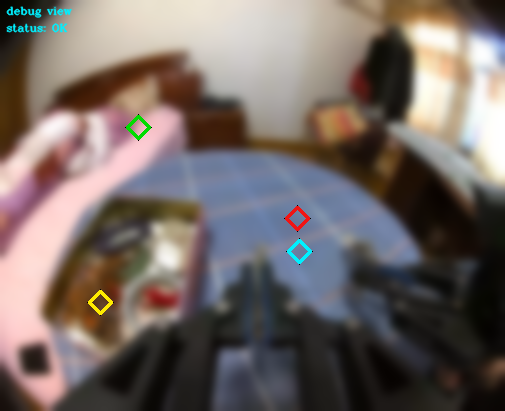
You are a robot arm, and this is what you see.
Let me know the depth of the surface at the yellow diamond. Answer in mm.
about 128 mm
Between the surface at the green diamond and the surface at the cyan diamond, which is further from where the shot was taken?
the surface at the green diamond
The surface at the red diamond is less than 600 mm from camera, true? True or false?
true
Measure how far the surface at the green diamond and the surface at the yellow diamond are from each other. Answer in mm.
about 1450 mm
